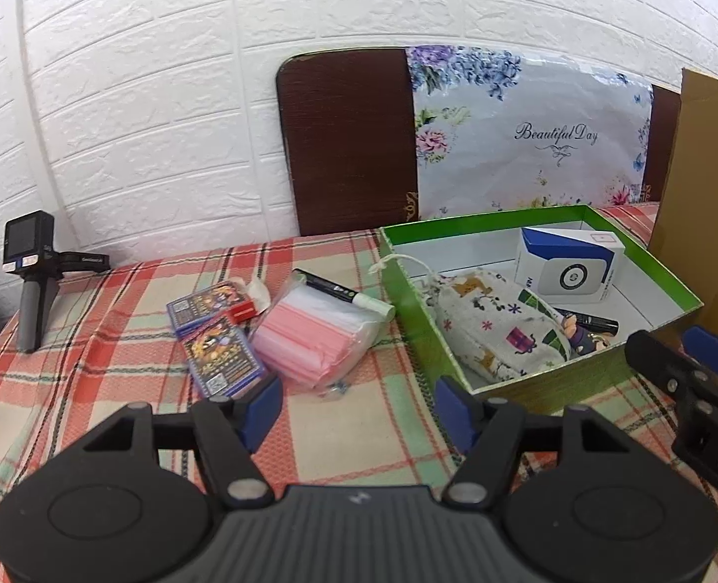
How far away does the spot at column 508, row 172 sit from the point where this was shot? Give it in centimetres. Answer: 50.0 cm
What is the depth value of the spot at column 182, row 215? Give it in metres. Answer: 0.482 m
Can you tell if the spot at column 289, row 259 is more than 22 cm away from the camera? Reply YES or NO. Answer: YES
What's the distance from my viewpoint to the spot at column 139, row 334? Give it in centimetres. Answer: 35.2 cm
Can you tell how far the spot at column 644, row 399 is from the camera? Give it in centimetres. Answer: 24.5 cm
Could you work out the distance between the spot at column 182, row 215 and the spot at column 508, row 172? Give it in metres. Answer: 0.477 m
